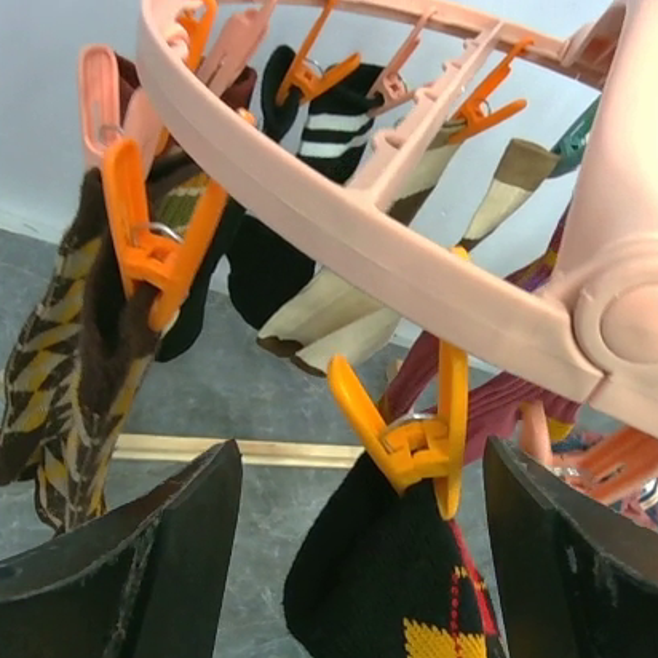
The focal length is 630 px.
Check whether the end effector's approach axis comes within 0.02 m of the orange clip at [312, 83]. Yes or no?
no
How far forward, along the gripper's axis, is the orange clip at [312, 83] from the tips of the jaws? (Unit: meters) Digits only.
0.269
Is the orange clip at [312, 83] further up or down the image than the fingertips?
up
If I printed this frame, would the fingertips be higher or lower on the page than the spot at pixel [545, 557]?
higher
